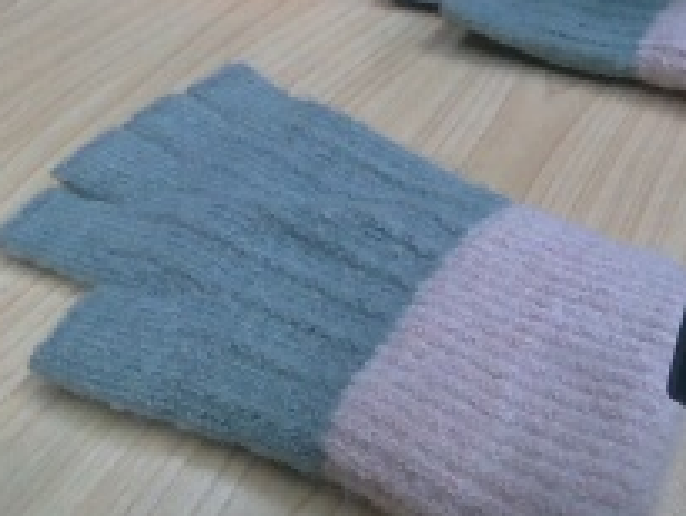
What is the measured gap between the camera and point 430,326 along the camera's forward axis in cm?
14.7

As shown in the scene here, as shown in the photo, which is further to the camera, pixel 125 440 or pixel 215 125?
pixel 215 125

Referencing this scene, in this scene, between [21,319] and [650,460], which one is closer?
[650,460]

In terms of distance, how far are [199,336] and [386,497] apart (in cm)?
5.0

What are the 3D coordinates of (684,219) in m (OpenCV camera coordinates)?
(0.086, -0.010, 0.196)

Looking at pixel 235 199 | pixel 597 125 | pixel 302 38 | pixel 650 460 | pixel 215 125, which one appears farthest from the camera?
pixel 302 38

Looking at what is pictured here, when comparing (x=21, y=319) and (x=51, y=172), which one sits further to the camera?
(x=51, y=172)

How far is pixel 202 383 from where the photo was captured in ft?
0.468

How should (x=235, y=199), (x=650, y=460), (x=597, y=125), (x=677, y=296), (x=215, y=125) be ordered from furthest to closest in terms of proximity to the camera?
(x=597, y=125)
(x=215, y=125)
(x=235, y=199)
(x=677, y=296)
(x=650, y=460)

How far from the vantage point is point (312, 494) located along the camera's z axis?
13.6cm

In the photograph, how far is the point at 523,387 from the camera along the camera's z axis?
136 mm

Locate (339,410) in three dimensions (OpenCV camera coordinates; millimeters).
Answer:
(-1, 28, 136)

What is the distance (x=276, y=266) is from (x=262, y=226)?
0.015m

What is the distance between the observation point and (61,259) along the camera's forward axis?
172 mm

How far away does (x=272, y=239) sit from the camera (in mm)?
171

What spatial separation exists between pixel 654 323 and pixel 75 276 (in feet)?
0.413

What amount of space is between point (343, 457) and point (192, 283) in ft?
0.179

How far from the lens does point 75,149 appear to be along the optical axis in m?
0.214

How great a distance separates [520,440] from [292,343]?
4.7 cm

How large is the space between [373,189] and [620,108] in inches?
3.81

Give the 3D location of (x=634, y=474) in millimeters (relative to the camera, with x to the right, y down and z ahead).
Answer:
(47, 35, 125)

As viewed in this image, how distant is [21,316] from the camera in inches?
6.48

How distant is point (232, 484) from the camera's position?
0.449ft
